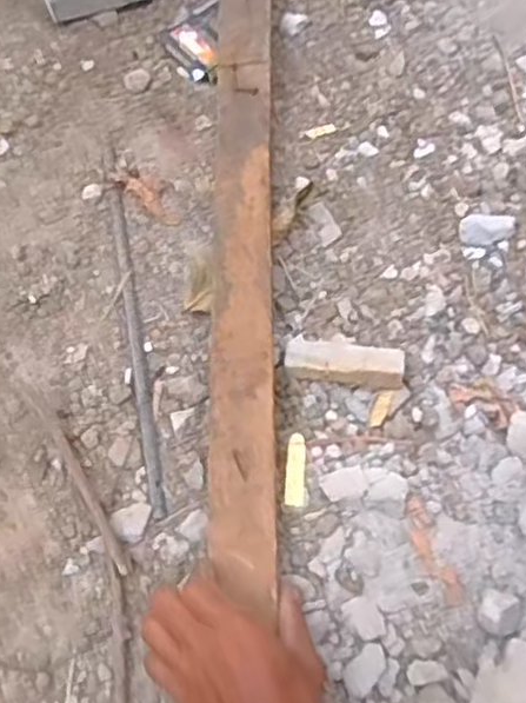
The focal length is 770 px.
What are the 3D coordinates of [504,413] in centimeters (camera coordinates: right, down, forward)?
(20.6, 5.4, 66.3)

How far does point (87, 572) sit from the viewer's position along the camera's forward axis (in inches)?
22.93

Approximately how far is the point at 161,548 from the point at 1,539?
125mm

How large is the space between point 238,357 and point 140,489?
134 mm

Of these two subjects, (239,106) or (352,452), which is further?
(239,106)

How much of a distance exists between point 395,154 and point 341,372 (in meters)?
0.27

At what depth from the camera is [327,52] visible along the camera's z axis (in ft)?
2.84

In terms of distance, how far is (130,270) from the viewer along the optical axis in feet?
2.33

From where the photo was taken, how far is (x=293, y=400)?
661mm

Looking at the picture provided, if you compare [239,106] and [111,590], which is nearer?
[111,590]

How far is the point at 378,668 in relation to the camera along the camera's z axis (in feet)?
1.85

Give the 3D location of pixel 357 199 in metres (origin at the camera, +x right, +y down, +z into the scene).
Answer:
(0.093, -0.149, 0.776)

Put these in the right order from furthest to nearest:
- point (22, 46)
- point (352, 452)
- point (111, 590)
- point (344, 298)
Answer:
point (22, 46) → point (344, 298) → point (352, 452) → point (111, 590)

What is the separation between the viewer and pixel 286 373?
66.8 cm

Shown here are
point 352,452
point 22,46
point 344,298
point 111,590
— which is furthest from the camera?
point 22,46

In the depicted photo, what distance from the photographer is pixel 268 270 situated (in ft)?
2.22

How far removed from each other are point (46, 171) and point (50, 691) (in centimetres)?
47.6

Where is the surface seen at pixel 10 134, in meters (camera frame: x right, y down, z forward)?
(-0.252, -0.215, 0.769)

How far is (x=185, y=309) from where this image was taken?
0.70m

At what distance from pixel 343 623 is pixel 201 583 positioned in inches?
4.92

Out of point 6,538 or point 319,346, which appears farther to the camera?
point 319,346

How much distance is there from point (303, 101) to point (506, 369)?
0.36m

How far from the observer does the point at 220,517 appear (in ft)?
1.89
